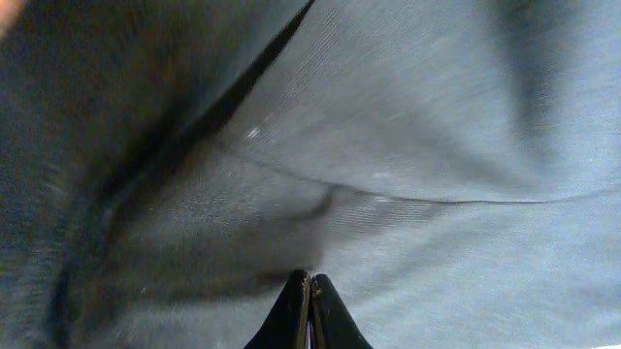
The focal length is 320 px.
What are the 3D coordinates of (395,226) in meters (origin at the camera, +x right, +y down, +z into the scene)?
(0.029, 0.018, 0.110)

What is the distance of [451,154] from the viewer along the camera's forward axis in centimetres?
10.7

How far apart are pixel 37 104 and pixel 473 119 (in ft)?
0.399

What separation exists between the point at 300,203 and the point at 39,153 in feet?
0.221

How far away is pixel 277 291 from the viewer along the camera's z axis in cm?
10.5

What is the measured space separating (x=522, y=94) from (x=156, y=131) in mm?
117

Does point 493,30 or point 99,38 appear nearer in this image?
point 99,38

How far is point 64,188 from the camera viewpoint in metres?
0.080

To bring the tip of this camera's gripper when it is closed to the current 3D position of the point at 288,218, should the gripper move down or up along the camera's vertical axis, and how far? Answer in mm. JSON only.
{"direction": "up", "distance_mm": 20}

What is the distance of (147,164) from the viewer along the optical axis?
0.084 meters

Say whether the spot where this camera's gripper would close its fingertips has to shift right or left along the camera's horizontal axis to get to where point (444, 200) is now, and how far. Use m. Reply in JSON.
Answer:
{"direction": "right", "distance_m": 0.049}

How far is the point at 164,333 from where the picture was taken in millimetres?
102

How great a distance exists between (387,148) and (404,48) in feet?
0.098

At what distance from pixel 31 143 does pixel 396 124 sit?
0.315ft

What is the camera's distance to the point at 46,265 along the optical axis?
0.085m

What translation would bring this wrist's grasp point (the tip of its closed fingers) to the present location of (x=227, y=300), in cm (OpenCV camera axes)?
(-2.7, 0.7, 0.7)

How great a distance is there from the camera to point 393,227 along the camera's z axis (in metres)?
0.110

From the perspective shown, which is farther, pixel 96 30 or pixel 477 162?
pixel 477 162

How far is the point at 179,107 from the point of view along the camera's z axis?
8.0 centimetres

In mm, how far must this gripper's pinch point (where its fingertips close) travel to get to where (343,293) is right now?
22

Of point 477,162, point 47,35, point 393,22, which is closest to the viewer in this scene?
point 47,35

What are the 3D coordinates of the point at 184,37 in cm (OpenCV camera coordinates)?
(-3.0, -3.2, 7.3)

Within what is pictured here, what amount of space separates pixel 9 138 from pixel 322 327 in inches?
3.21

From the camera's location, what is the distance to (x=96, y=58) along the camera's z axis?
7.1 centimetres

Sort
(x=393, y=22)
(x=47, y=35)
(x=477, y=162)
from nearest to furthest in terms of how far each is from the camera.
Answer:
(x=47, y=35) → (x=393, y=22) → (x=477, y=162)

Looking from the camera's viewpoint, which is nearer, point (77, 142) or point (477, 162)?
point (77, 142)

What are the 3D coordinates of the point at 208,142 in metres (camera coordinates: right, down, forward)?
(-0.028, -0.009, 0.084)
